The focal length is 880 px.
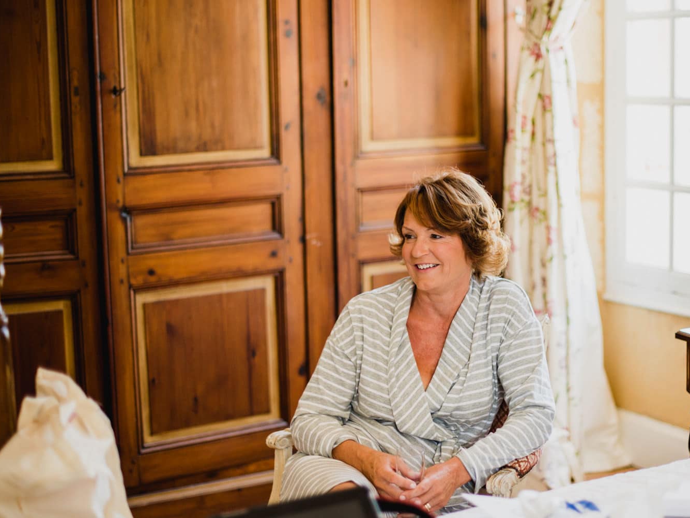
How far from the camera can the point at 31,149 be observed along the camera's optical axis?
282cm

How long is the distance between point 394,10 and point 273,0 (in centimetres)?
49

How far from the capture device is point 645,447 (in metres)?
3.43

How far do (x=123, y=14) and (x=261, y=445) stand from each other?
5.18 ft

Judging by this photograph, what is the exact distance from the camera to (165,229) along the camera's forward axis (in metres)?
3.02

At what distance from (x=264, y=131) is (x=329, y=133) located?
0.82ft

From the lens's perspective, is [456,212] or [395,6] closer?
[456,212]

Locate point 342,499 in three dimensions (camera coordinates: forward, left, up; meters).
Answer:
(1.18, 0.00, -0.32)

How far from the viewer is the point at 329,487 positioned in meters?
1.92

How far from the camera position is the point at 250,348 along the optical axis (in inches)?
125

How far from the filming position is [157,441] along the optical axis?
3085mm

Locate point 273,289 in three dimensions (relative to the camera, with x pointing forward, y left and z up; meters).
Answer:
(3.21, 0.26, -0.11)

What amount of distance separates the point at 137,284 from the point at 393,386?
46.8 inches

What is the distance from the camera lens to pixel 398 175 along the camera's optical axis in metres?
3.38

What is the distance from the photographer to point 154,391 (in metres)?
3.05

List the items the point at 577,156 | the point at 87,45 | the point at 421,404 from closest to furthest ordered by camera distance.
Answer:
1. the point at 421,404
2. the point at 87,45
3. the point at 577,156

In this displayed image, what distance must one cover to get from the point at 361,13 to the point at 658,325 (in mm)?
1639

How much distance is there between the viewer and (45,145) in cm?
283

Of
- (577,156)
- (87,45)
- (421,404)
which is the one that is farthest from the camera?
(577,156)

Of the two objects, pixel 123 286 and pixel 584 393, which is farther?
pixel 584 393

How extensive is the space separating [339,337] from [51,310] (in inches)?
45.9

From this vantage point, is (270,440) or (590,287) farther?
(590,287)

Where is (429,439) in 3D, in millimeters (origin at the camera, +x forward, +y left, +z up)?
(2124, -206, -437)
